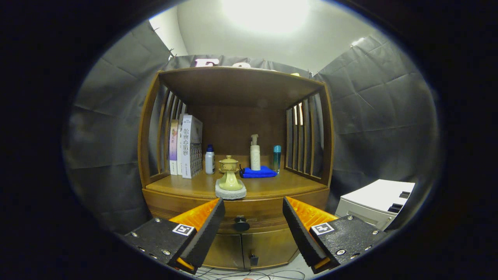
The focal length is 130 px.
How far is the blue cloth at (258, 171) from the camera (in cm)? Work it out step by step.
Physical span ≈ 13.0 cm
Edges: (240, 172), (274, 171)
Apparent span = √((274 − 240)² + (172 − 171)²) = 34 px
Distance = focal length × physical span / apparent span = 130 × 13.0 / 34 = 49.7 cm
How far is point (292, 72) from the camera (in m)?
1.162
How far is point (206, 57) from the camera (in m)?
1.045
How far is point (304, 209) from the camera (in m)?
0.105
